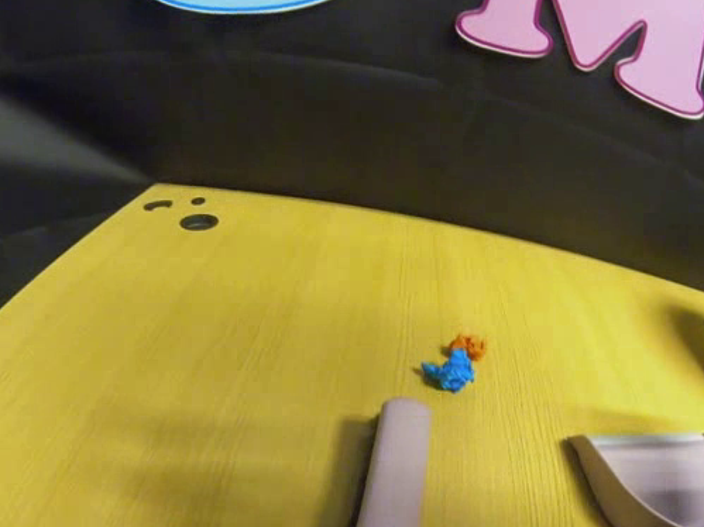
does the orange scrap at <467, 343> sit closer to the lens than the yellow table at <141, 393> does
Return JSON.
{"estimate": false}
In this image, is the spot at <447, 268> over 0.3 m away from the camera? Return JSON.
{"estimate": true}
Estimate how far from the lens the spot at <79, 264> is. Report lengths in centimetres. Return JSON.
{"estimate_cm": 47.2}
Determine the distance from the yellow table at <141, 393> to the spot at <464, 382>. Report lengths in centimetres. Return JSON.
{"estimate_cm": 27.8}
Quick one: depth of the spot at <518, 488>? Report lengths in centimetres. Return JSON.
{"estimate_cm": 29.0}
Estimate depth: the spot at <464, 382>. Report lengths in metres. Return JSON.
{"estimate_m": 0.380}
